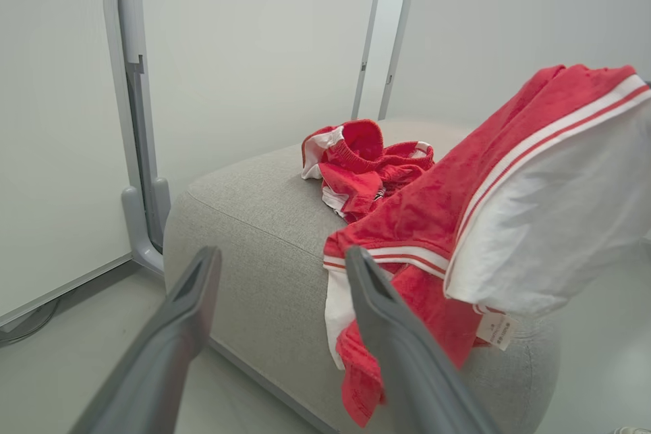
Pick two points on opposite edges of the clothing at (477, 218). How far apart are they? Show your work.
Real size ≈ 12.8 cm
Opposite edges: (434, 164), (550, 310)
Size in the image = √((550 − 434)² + (310 − 164)²) = 186 px
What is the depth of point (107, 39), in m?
0.58
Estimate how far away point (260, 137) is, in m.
1.05
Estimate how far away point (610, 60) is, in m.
0.94
